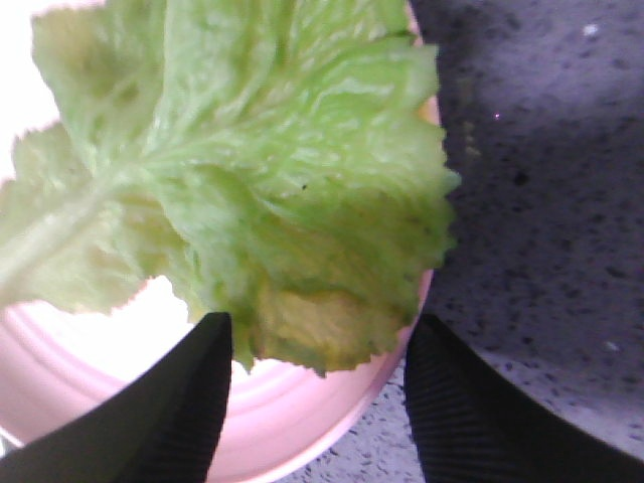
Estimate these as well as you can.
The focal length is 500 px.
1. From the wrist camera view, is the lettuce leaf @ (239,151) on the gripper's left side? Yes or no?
Yes.
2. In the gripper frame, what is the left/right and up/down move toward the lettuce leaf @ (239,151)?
Left: 0.020 m / up: 0.045 m.
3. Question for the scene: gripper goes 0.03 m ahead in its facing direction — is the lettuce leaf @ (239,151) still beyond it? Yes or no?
No.
